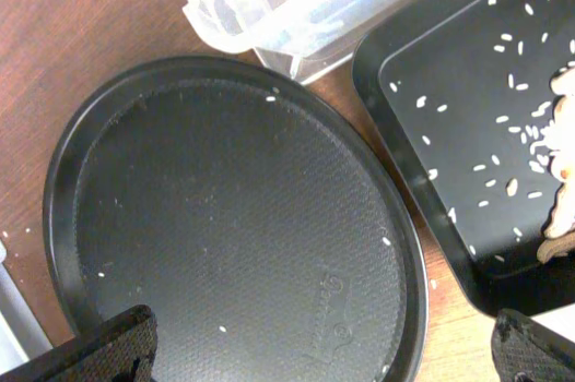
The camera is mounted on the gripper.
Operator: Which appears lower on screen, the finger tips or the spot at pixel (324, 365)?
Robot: The spot at pixel (324, 365)
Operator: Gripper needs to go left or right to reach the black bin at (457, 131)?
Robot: Right
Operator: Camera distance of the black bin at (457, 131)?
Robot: 9.0 inches
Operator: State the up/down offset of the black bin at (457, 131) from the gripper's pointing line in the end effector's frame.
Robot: Up by 0.5 inches
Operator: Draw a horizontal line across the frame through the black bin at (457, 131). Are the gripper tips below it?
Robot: Yes
